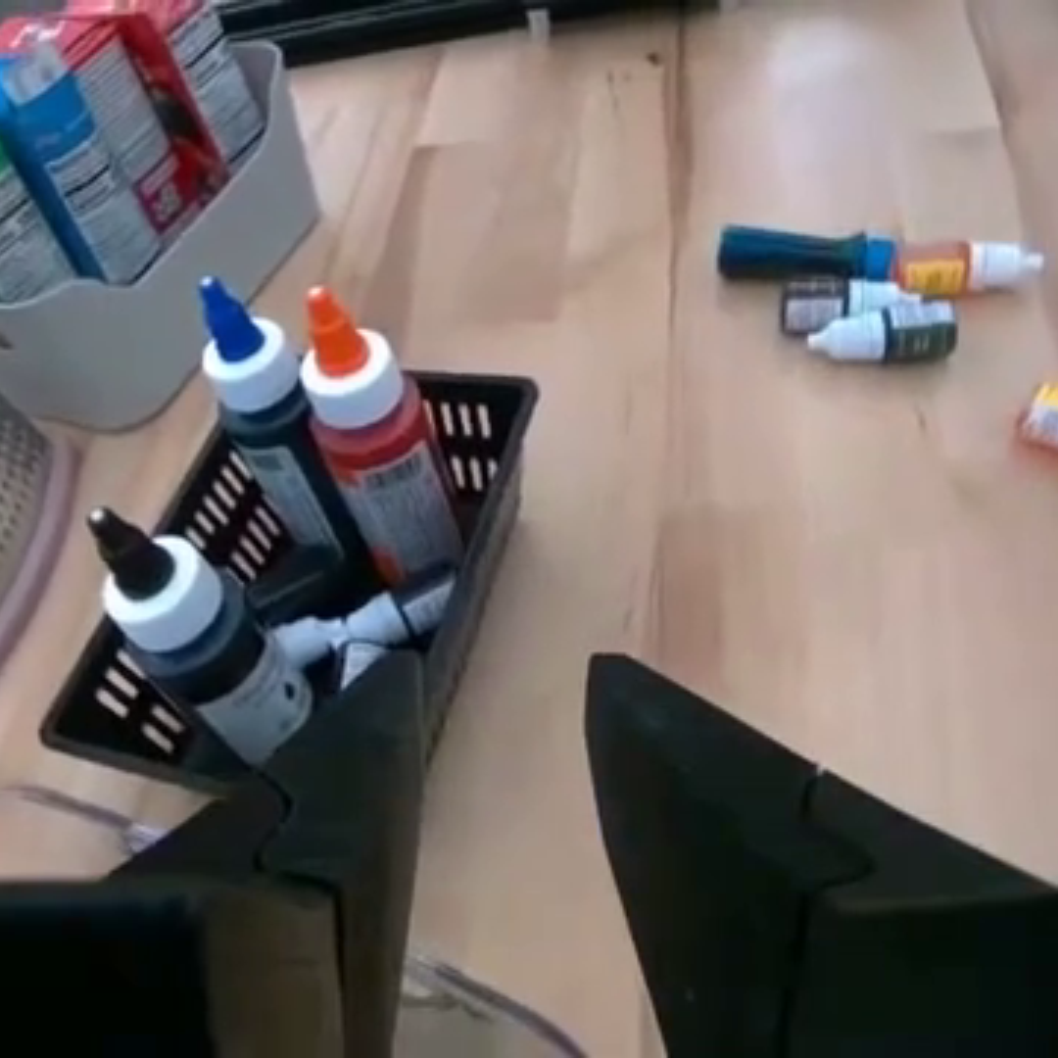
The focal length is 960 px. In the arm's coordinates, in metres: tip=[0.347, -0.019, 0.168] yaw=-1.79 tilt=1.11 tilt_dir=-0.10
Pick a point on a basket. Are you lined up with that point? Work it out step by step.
Basket: pixel (116, 724)
Where the gripper would land if it went straight down: below the picture
Error right in the picture ≈ -0.139 m
Error up in the picture ≈ 0.097 m
Picture right, in the arm's axes = (cos(yaw), sin(yaw)) = (cos(-1.79), sin(-1.79)) = (-0.217, -0.976)
Picture up, in the arm's axes = (-sin(yaw), cos(yaw)) = (0.976, -0.217)
Move = error right * picture right + error up * picture up = -0.139 * (-0.217, -0.976) + 0.097 * (0.976, -0.217) = (0.125, 0.115) m
Goal = tip + move = (0.347, -0.019) + (0.125, 0.115) = (0.472, 0.096) m
Length of the move = sqrt(0.125^2 + 0.115^2) = 0.170 m
Lined up (within 0.02 m)? 0.170 >= 0.02, so no
